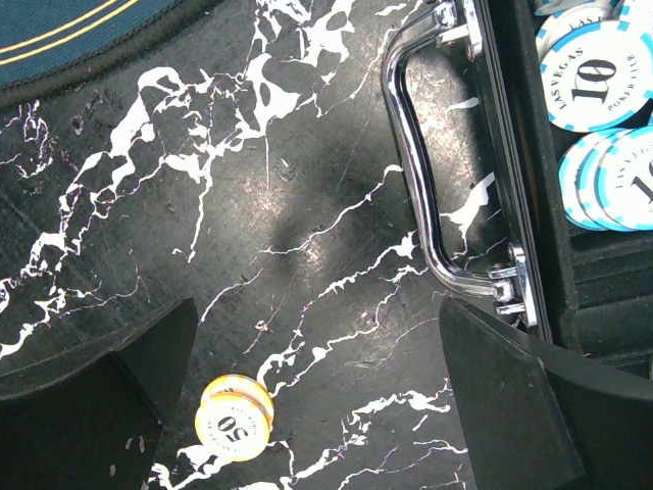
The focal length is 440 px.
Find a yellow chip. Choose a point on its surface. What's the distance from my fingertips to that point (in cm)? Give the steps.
Where the fingertips would meet: at (316, 306), depth: about 14.9 cm
Yellow chip: at (233, 428), depth: about 23.1 cm
Forward = object depth - fingertip depth = 23.1 - 14.9 = 8.2 cm
Right of the fingertips: about -4.5 cm
Down from the fingertips: about 7.4 cm
Distance = sqrt(forward^2 + right^2 + down^2) = sqrt(8.2^2 + (-4.5)^2 + 7.4^2) = 11.9 cm
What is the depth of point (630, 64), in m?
0.15
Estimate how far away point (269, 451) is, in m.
0.24
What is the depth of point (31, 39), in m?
0.20
